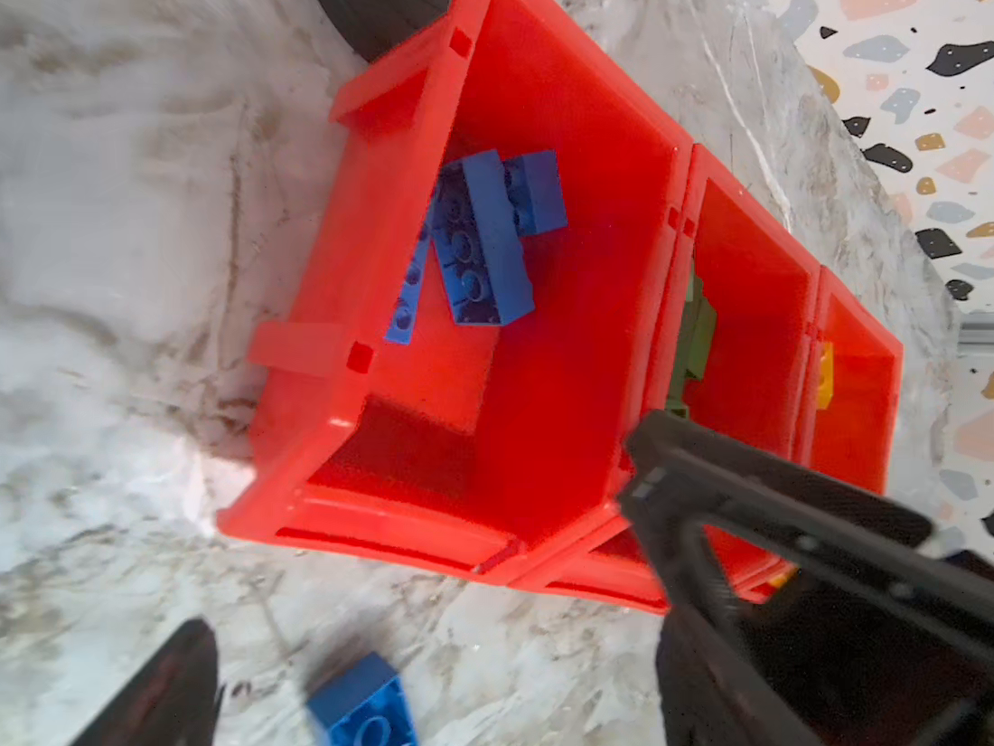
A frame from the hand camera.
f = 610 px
The blue lego seen at x=373, y=741 — how much sideways and how much up or down to line up?

Shift 0.021 m left and 0.145 m down.

Is the blue lego seen at x=373, y=741 beyond where the jaws end up after a 0.03 m advance along their pointing direction?

yes

